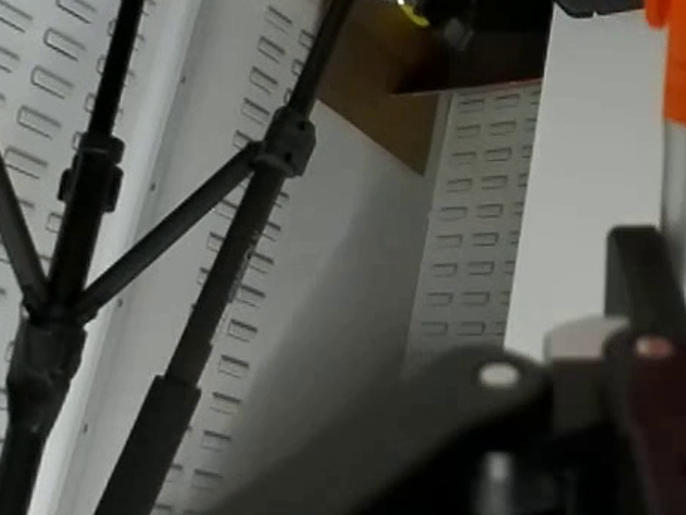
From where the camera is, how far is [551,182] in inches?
41.80

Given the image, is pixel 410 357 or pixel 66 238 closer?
pixel 66 238

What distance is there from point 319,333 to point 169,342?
262 millimetres

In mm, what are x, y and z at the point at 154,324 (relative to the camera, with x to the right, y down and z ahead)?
(-219, 77, 1348)

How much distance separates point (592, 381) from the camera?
128mm

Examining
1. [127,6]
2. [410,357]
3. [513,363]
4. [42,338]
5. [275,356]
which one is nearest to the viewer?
[513,363]

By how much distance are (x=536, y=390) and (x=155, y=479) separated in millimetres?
508

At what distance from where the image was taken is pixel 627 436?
0.338 ft

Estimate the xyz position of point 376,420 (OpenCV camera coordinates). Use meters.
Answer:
(0.004, 0.017, 0.114)

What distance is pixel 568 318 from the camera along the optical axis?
1.00m

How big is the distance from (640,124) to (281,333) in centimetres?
65.6

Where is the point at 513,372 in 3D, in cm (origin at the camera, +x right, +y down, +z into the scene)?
(1.9, 1.3, 12.0)

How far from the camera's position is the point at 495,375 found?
119mm

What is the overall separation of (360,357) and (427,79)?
472 mm

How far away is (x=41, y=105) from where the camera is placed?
4.179 feet

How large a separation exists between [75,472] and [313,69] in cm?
75.1

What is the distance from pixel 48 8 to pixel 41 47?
0.05m

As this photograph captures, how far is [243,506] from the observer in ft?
0.34

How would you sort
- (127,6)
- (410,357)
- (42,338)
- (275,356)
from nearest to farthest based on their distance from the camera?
1. (42,338)
2. (127,6)
3. (275,356)
4. (410,357)

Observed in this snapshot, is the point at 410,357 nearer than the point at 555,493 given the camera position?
No

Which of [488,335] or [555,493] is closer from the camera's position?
[555,493]

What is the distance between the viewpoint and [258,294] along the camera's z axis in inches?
58.35

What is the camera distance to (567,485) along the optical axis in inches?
4.81
